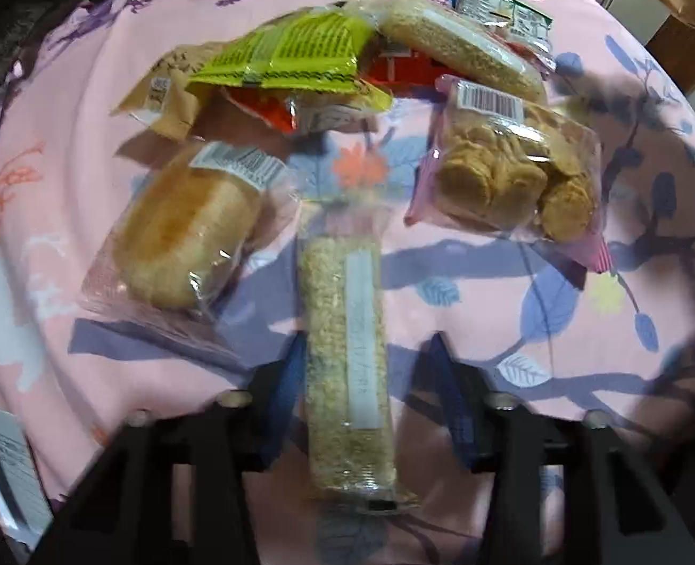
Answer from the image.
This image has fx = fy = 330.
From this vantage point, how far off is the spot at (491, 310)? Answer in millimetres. Looks like 130 mm.
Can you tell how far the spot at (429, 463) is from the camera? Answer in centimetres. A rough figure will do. That's 12 cm.
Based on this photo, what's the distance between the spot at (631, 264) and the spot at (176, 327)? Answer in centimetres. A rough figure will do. It's about 23 cm.
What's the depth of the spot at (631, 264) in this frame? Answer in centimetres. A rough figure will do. 13 cm.
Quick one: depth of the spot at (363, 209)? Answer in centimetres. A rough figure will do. Maybe 14 cm.
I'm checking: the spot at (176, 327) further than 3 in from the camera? yep
